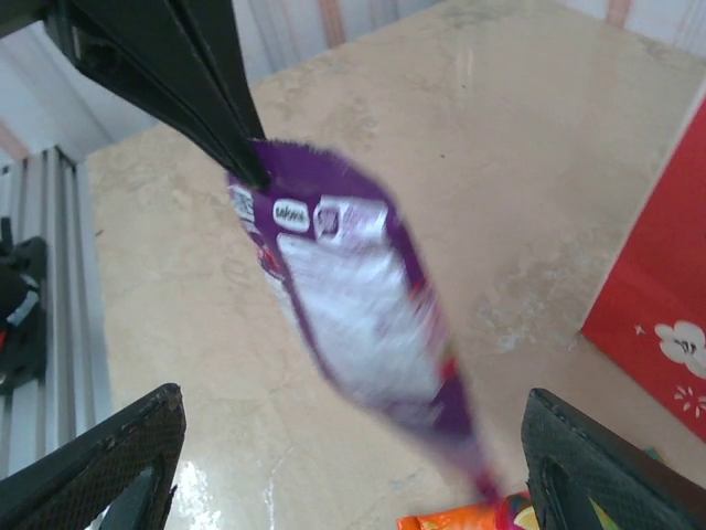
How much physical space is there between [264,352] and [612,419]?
25.7 centimetres

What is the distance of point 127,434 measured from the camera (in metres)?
0.075

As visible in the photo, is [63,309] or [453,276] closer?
[453,276]

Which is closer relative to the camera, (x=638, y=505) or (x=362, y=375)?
(x=638, y=505)

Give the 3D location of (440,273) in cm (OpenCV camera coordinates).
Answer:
(7.8, 0.9, 37.6)

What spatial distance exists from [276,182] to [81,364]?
35.1 centimetres

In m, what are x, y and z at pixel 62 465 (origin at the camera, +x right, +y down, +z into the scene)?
(-0.042, 0.030, 0.063)

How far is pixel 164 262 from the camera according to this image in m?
0.452

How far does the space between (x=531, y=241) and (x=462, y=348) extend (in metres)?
0.121

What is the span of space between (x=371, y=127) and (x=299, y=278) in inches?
16.18

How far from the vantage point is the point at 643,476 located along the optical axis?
2.46 inches

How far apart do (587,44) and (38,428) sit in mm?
724

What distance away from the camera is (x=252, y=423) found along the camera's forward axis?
325mm

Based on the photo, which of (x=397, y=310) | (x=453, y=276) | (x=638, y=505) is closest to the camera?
(x=638, y=505)

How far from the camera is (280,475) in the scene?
0.298 m

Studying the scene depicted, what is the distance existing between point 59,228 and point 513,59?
24.12 inches

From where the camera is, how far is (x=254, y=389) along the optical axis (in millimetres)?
343

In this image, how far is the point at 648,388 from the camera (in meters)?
0.283

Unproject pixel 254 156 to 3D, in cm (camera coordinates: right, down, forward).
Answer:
(-3.3, -3.6, 14.8)

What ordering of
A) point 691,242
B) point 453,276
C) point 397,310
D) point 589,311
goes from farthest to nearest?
point 453,276 → point 589,311 → point 691,242 → point 397,310

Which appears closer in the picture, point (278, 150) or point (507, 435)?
point (278, 150)

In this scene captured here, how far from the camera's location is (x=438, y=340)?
5.56 inches

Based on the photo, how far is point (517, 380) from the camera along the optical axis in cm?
30.7
